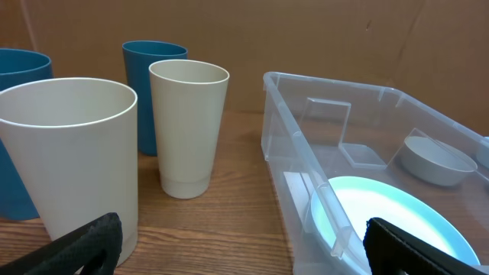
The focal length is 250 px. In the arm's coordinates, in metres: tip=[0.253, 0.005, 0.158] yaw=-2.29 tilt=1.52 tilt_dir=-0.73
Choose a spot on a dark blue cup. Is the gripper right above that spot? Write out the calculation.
Dark blue cup: at (24, 64)
Where the gripper would land: below the image
Offset right in the image ≈ -0.238 m
Offset up in the image ≈ 0.201 m
Image right, in the arm's axes = (cos(yaw), sin(yaw)) = (cos(-2.29), sin(-2.29)) = (-0.659, -0.752)
Image up, in the arm's axes = (-sin(yaw), cos(yaw)) = (0.752, -0.659)
Move = offset right × image right + offset up × image up = -0.238 × (-0.659, -0.752) + 0.201 × (0.752, -0.659) = (0.308, 0.047) m
New position = tip + move = (0.253, 0.005) + (0.308, 0.047) = (0.561, 0.052) m
Length of the move = √(0.308² + 0.047²) = 0.312 m
Lined up (within 0.02 m)? 0.312 ≥ 0.02, so no
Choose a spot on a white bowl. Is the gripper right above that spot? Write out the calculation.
White bowl: at (438, 163)
Where the gripper would land: below the image
Offset right in the image ≈ 0.319 m
Offset up in the image ≈ 0.249 m
Image right, in the arm's axes = (cos(yaw), sin(yaw)) = (cos(-2.29), sin(-2.29)) = (-0.659, -0.752)
Image up, in the arm's axes = (-sin(yaw), cos(yaw)) = (0.752, -0.659)
Move = offset right × image right + offset up × image up = 0.319 × (-0.659, -0.752) + 0.249 × (0.752, -0.659) = (-0.023, -0.404) m
New position = tip + move = (0.253, 0.005) + (-0.023, -0.404) = (0.230, -0.399) m
Length of the move = √((-0.023)² + (-0.404)²) = 0.405 m
Lined up (within 0.02 m)? 0.405 ≥ 0.02, so no
